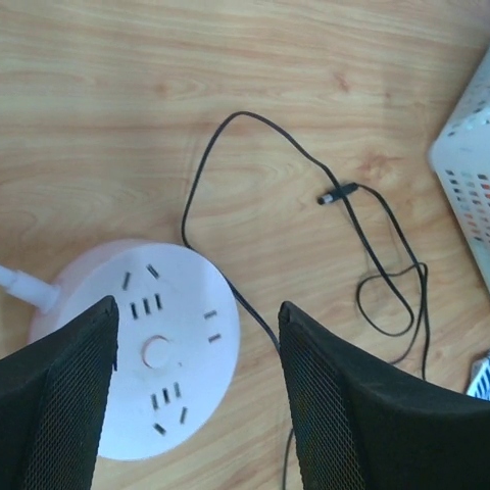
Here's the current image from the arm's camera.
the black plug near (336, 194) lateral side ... Right
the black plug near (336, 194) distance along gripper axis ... 0.146 m
